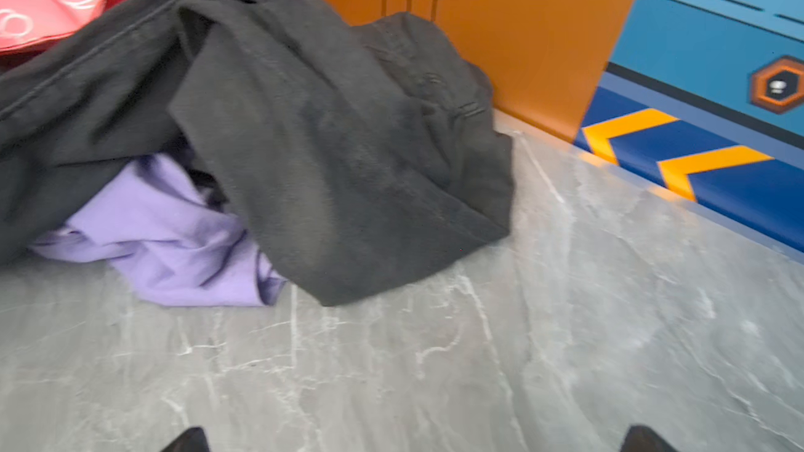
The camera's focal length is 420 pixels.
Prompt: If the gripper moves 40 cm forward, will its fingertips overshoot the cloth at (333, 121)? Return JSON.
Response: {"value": true}

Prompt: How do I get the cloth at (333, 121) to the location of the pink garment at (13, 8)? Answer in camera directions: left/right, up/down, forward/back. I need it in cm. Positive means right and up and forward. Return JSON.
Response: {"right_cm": -24.6, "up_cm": 9.0, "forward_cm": 6.8}

